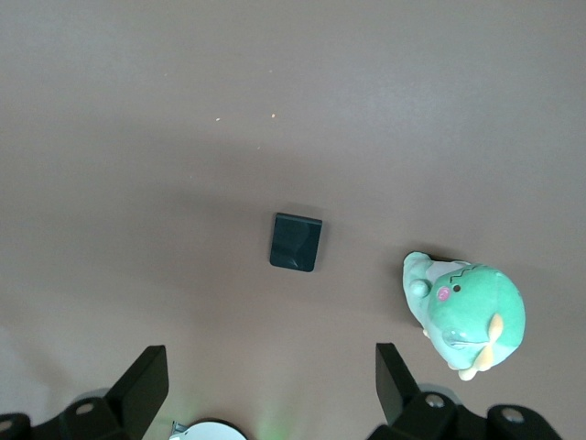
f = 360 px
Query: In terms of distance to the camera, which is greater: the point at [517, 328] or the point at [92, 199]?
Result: The point at [92, 199]
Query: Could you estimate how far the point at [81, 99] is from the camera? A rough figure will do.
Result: Approx. 0.54m
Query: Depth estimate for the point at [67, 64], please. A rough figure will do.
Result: Approx. 0.53m
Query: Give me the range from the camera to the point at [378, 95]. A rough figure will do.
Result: Approx. 0.49m
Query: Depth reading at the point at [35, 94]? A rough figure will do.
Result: Approx. 0.55m
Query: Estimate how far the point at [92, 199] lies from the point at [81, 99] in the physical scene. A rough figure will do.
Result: Approx. 0.16m
